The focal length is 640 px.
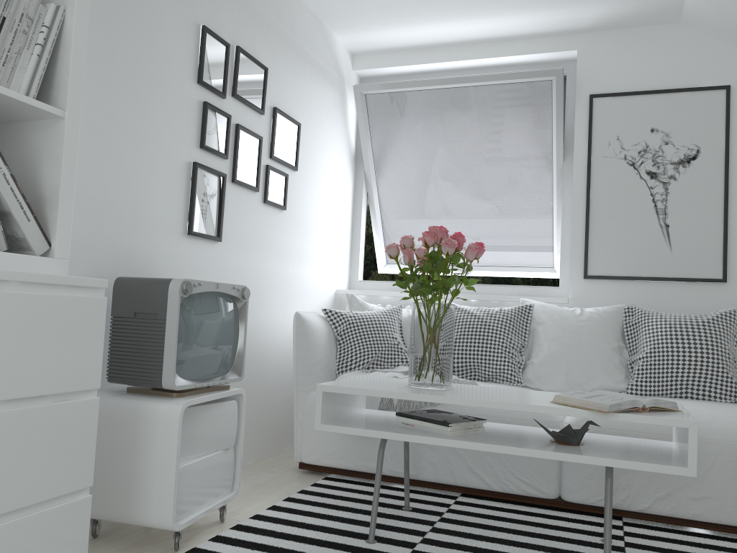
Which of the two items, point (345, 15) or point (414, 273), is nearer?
point (414, 273)

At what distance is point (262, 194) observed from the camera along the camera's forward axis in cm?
320

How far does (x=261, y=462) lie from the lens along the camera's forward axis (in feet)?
10.5

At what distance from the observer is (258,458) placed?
127 inches

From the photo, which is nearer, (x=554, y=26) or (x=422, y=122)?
(x=554, y=26)

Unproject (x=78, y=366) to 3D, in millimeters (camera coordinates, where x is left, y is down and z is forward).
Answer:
(700, 216, 1538)

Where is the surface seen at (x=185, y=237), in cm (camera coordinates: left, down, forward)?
(75, -16, 262)

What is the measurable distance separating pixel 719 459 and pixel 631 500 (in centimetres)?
36

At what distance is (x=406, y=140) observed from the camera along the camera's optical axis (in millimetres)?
4173

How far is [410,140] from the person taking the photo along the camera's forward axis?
4163mm

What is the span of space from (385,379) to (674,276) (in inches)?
74.5

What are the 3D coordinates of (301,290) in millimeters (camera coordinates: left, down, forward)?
(380, 80, 3641)

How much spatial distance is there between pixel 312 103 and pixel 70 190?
222cm

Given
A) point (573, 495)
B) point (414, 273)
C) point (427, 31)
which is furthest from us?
point (427, 31)

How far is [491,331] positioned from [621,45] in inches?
72.8

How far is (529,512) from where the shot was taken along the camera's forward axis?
259cm

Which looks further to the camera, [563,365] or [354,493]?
[563,365]

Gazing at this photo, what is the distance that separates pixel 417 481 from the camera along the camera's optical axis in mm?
2834

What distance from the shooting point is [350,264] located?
431cm

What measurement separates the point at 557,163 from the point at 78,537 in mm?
3260

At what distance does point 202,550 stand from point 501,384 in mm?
1671

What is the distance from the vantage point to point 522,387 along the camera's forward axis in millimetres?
3091

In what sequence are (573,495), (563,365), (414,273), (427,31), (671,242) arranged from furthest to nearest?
(427,31) → (671,242) → (563,365) → (573,495) → (414,273)
